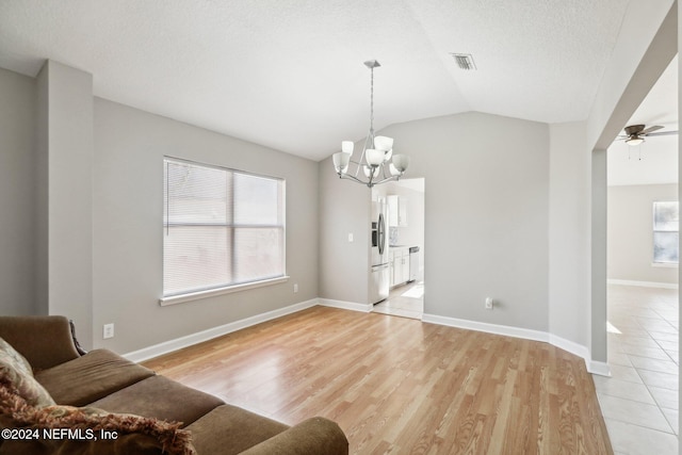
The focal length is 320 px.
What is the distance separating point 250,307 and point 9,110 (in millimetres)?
3063

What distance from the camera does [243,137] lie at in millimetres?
4227

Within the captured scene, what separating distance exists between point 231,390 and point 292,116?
3045 millimetres

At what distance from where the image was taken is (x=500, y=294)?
4.14 m

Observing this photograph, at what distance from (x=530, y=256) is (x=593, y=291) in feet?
3.09

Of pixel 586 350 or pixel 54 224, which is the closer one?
pixel 54 224

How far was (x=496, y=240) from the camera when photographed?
4.18m

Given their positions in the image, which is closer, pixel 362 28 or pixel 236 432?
pixel 236 432

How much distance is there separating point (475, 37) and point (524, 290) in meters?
2.98

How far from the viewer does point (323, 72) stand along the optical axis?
3230 mm

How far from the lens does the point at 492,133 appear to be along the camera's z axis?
420 centimetres

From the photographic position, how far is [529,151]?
13.0 feet

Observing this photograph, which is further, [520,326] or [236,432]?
[520,326]

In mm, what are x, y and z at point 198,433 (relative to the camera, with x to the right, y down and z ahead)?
(-591, 855, 1350)

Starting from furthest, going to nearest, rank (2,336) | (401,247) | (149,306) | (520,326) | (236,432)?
(401,247), (520,326), (149,306), (2,336), (236,432)

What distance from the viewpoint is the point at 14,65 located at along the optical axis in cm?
245

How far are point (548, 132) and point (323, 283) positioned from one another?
3903mm

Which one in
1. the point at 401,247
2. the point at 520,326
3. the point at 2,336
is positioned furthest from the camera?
the point at 401,247

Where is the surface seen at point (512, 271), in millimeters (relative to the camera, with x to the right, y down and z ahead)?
(2145, 548, 4070)

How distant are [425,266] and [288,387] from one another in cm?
263

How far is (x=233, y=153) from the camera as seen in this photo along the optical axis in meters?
4.14

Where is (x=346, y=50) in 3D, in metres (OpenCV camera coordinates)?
(0.05, -1.56, 2.86)

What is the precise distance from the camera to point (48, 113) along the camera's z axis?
242 cm
